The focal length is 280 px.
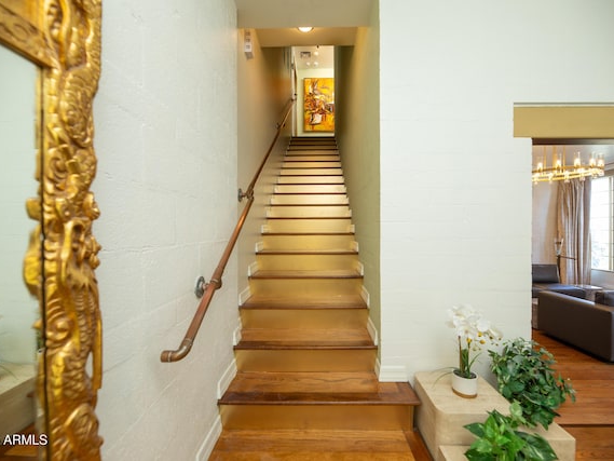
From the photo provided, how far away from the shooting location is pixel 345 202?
349 cm

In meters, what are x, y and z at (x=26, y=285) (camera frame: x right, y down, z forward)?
(-0.54, 0.11, 0.56)

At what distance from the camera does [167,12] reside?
1.12m

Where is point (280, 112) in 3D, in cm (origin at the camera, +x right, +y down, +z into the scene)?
(-40, -178, 431)

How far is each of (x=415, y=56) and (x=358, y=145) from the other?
0.97 metres

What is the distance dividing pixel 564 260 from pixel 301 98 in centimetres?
742

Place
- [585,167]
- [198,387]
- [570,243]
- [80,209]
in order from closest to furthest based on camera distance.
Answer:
1. [80,209]
2. [198,387]
3. [585,167]
4. [570,243]

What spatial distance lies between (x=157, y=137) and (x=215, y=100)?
0.70m

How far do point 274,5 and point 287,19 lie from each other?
16 cm

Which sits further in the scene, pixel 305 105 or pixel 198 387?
pixel 305 105

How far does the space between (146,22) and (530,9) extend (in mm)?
2246

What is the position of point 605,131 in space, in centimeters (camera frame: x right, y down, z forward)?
(194, -65, 179)

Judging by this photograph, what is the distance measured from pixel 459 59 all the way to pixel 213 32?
1.51m

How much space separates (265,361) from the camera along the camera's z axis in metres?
1.92

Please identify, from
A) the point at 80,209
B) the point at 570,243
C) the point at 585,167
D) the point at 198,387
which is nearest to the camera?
the point at 80,209

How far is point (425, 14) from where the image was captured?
1796mm

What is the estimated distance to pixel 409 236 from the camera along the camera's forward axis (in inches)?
71.6

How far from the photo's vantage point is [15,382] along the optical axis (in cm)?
53

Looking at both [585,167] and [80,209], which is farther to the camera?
[585,167]

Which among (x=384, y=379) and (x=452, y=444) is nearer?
(x=452, y=444)

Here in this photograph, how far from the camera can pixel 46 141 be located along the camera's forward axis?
60 cm

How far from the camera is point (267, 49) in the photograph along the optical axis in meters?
3.31

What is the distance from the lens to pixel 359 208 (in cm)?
266
